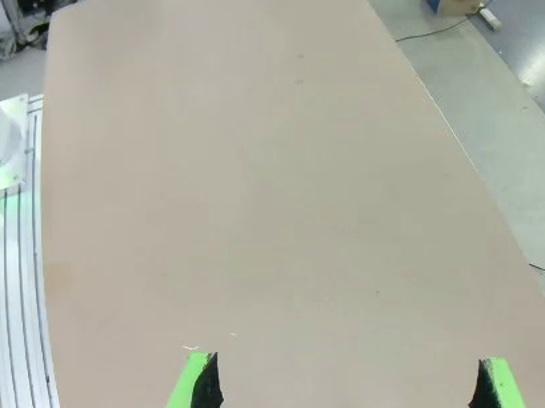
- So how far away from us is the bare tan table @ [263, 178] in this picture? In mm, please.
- 635 mm
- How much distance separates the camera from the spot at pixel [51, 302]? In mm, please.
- 547 mm
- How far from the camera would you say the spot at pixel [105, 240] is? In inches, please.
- 23.3 in
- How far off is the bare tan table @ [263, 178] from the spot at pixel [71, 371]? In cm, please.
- 34.6 cm
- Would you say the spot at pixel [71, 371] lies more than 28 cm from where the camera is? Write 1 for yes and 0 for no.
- 1
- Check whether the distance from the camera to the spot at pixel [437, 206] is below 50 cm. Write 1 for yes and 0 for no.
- 0
